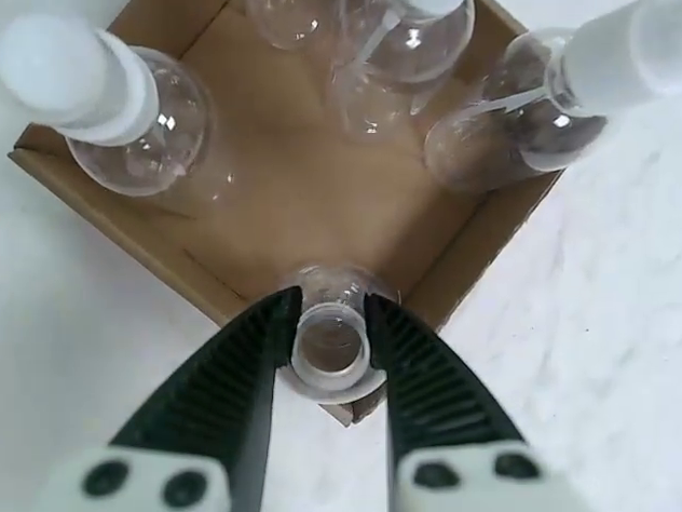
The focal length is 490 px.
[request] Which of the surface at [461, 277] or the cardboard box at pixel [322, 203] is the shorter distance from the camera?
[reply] surface at [461, 277]
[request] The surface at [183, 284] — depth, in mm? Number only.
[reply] 184
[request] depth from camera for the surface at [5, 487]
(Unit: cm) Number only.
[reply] 23.1
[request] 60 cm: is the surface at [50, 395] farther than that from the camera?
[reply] no
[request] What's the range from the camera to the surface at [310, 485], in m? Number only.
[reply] 0.240
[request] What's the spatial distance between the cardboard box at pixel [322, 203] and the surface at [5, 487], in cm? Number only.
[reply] 20.2
